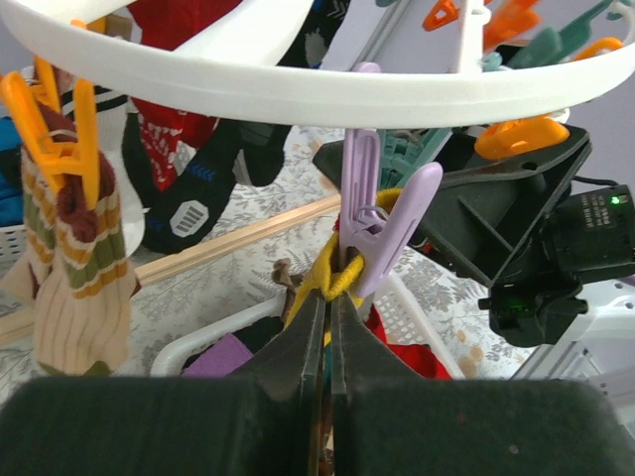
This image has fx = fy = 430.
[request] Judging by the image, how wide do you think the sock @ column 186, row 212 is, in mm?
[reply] about 70 mm
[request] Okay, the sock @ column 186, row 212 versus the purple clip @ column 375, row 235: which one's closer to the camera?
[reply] the purple clip
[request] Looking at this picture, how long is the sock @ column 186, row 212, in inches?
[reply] about 6.5 in
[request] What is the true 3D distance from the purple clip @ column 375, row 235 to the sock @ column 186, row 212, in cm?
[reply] about 43.0 cm
